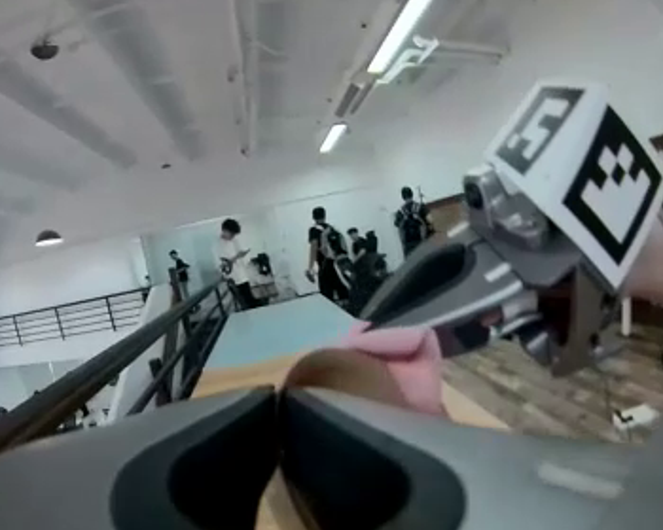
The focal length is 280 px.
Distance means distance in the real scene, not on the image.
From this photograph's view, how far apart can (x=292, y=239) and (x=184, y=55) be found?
4288 millimetres

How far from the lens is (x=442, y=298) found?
16.6cm

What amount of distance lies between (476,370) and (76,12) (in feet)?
15.032

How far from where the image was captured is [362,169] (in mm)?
6585

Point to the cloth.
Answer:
(400, 370)

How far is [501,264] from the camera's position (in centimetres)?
16.6

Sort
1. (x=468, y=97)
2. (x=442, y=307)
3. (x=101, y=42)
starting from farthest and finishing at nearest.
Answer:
(x=468, y=97) → (x=101, y=42) → (x=442, y=307)

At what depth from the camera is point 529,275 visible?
0.503 feet

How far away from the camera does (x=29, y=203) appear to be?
4.250 meters

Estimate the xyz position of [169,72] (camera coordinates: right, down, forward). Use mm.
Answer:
(-1977, -2474, 2787)

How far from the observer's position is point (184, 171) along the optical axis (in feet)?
17.878

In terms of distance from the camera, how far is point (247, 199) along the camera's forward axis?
5.909 meters

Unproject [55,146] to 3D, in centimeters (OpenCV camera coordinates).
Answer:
(-459.8, -200.1, 320.8)

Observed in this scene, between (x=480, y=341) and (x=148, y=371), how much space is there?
4.689 metres

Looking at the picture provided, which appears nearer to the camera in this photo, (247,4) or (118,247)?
(247,4)

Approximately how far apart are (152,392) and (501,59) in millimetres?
4570

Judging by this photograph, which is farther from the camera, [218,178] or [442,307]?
[218,178]

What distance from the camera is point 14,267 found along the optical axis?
4239 mm
